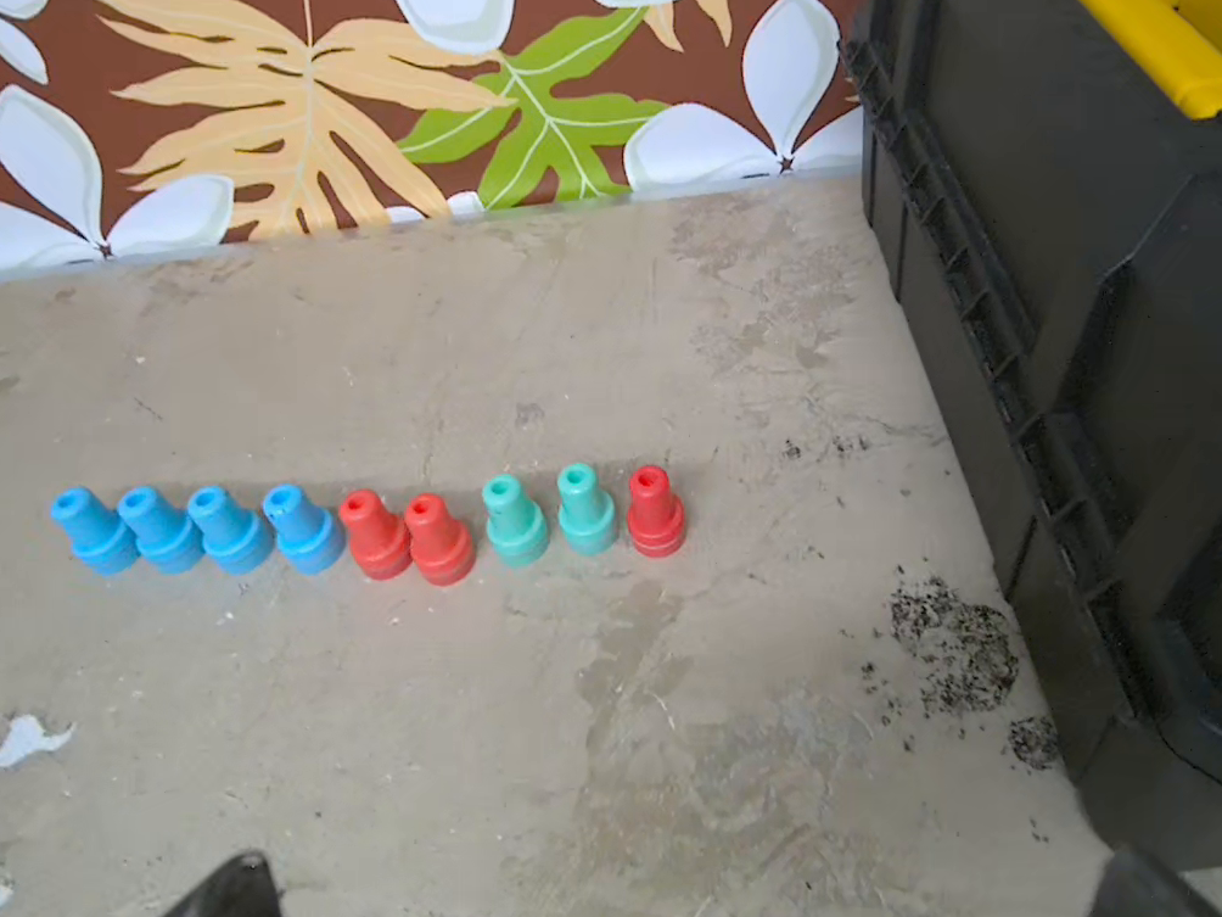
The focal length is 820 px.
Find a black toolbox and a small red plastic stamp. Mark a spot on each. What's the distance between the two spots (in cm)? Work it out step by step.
Black toolbox: at (1210, 435), depth ≈ 18.6 cm
Small red plastic stamp: at (657, 515), depth ≈ 35.9 cm
Difference in the image plane ≈ 13.4 cm
Depth difference = 35.9 − 18.6 = 17.3 cm
Distance = √(difference in the image plane² + depth difference²) = √(13.4² + 17.3²) = 21.9 cm
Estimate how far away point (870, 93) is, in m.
0.423
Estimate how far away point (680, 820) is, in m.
0.299
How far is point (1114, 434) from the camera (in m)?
0.237
